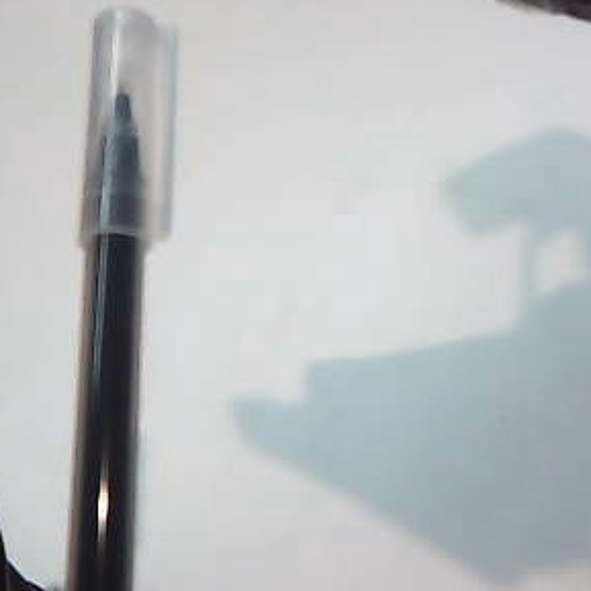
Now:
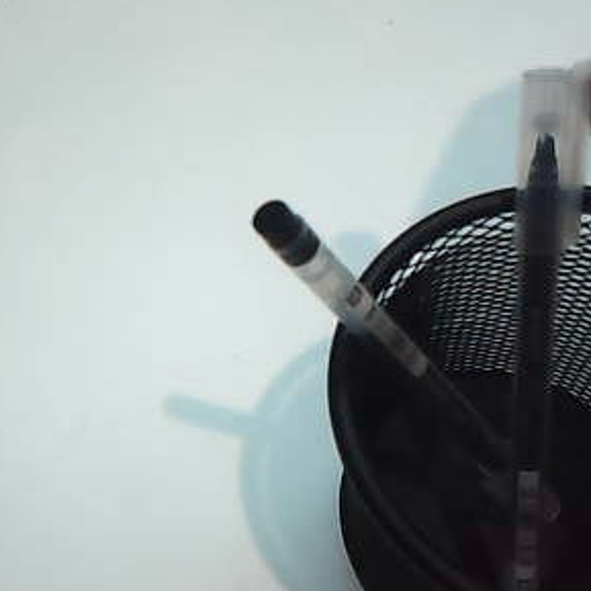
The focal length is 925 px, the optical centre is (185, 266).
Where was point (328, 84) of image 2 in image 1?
out of view
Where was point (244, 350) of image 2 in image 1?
out of view
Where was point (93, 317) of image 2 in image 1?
out of view
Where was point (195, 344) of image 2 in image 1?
out of view
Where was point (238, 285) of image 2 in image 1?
out of view
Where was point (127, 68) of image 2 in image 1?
out of view
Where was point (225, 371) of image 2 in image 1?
out of view
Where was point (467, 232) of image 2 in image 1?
out of view
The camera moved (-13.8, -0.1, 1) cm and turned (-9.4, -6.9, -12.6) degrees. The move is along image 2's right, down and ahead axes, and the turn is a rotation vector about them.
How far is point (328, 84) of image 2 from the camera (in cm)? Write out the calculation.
In image 1: out of view, so can't triangulate
Depth ~ 33.7 cm
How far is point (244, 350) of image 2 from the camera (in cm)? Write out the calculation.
In image 1: out of view, so can't triangulate
Depth ~ 29.1 cm
